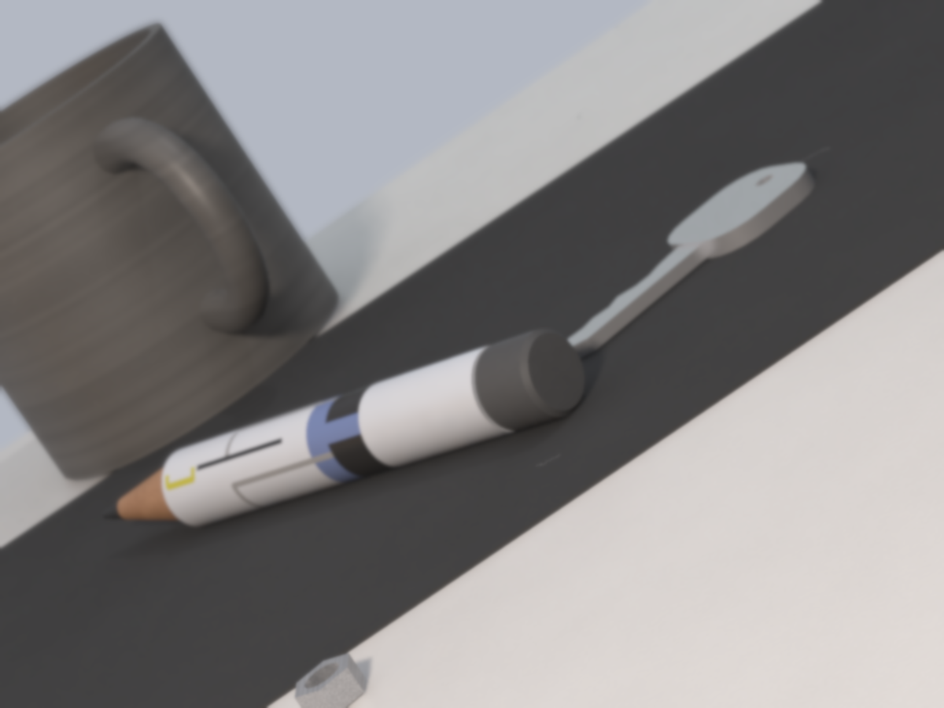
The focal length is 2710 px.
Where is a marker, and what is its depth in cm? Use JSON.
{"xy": [366, 432], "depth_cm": 49.8}
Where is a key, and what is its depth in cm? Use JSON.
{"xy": [706, 240], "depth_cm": 51.0}
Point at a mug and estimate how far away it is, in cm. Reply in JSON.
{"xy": [134, 263], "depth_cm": 61.6}
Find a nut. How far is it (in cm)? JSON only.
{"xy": [331, 684], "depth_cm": 41.4}
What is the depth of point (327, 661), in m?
0.422
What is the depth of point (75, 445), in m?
0.637
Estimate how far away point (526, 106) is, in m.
0.738
